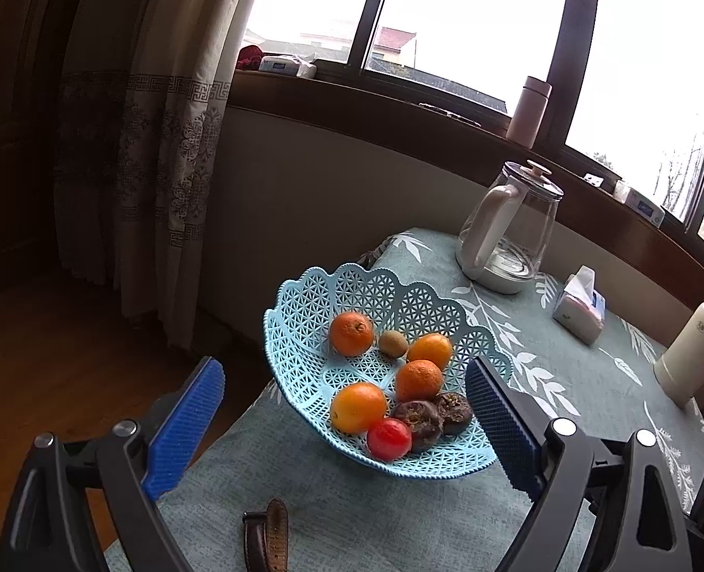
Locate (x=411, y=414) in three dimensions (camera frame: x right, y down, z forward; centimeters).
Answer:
(4.4, 9.6, 22.8)

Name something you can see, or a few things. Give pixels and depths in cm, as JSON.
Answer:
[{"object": "basket", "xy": [308, 328], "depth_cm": 28.1}]

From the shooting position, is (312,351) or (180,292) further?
(180,292)

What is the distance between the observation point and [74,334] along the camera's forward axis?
91.4 centimetres

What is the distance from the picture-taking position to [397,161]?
69.2cm

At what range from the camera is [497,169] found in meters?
0.619

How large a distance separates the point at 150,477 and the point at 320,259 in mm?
823

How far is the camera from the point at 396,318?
0.334m

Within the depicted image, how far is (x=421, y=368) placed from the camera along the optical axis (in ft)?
0.823

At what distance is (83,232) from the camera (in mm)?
985

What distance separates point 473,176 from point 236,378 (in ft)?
3.150

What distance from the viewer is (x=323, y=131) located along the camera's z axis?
0.722 m

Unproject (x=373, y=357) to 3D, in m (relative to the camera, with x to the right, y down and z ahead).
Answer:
(0.021, 0.067, 0.300)

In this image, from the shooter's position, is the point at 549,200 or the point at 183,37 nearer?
the point at 549,200

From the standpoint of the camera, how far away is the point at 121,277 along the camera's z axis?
937mm

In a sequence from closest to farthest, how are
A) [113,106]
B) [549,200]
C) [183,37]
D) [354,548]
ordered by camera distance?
[354,548] → [549,200] → [183,37] → [113,106]

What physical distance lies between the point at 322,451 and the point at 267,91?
83.1 cm

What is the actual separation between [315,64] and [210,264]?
2.394ft
